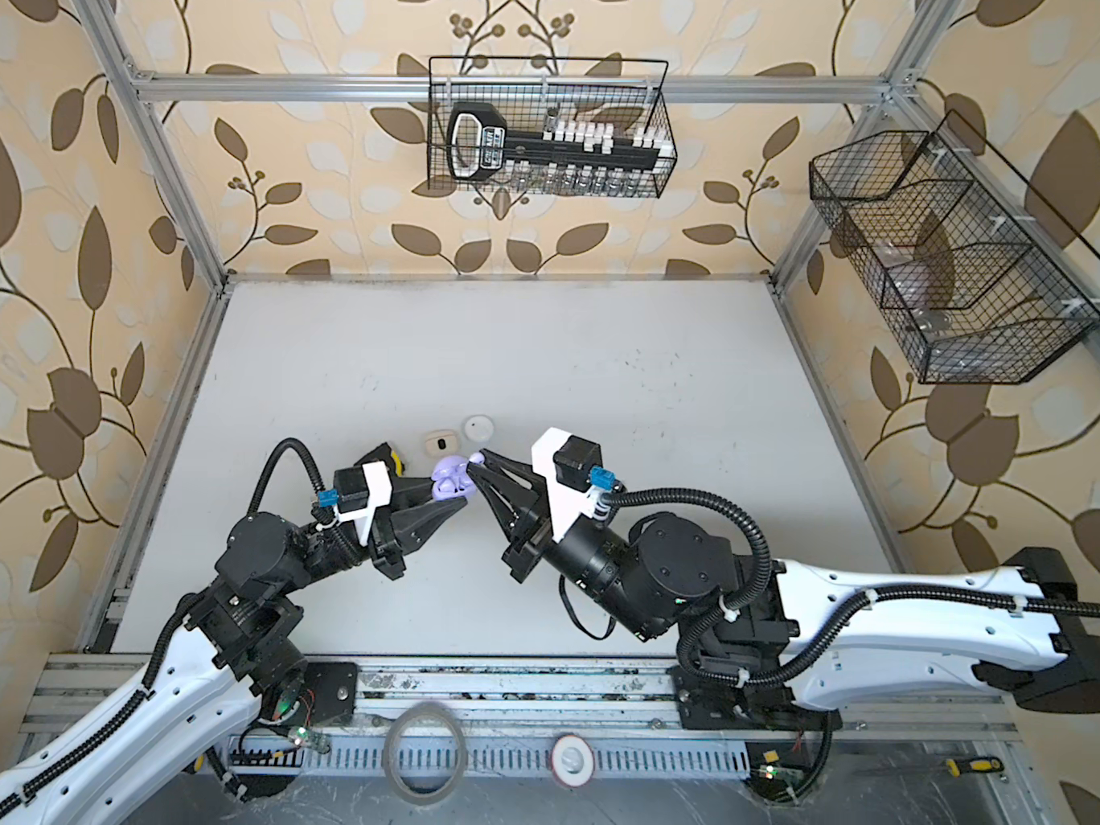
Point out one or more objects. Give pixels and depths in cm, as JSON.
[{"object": "grey tape roll", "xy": [392, 739], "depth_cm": 68.6}, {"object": "yellow handled screwdriver", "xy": [956, 768], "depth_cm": 69.5}, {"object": "aluminium base rail", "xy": [439, 720], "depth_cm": 69.7}]
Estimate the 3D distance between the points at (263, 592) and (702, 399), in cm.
79.0
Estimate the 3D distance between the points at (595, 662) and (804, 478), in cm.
45.2
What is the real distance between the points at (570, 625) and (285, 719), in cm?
41.8
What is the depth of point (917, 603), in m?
0.440
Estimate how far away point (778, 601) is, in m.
0.463
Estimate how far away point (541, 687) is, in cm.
76.1
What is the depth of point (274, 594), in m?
0.544
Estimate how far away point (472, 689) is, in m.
0.758
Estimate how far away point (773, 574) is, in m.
0.477
